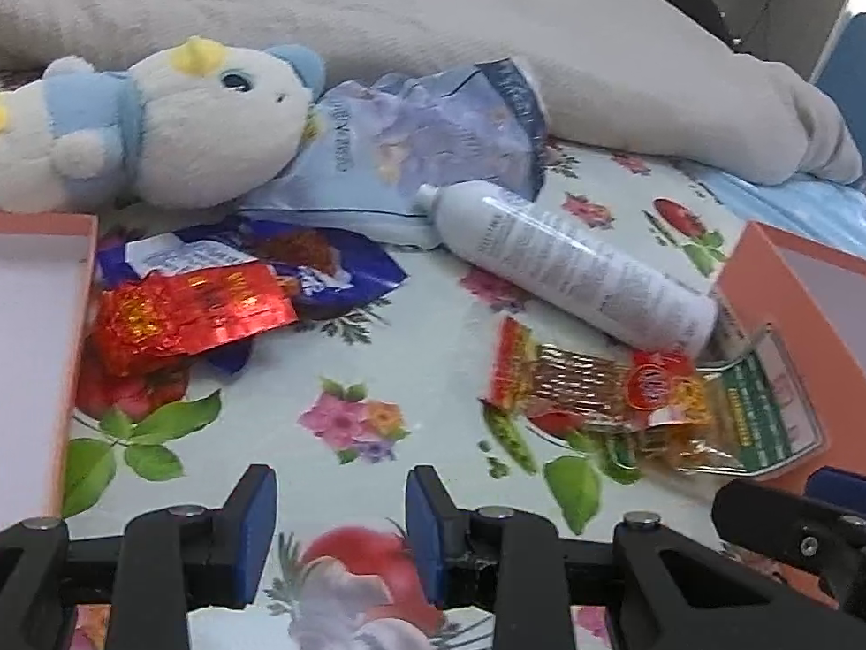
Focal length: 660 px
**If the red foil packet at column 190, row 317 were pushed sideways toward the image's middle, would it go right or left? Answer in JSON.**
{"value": "right"}

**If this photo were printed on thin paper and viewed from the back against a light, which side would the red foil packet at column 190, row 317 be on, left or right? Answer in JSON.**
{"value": "right"}

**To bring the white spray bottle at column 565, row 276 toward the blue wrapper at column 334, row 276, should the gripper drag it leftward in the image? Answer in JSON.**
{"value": "yes"}

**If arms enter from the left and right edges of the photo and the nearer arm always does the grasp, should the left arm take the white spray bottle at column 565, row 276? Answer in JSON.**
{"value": "no"}

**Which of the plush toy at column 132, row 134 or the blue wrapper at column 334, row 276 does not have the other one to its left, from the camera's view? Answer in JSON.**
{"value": "the plush toy"}

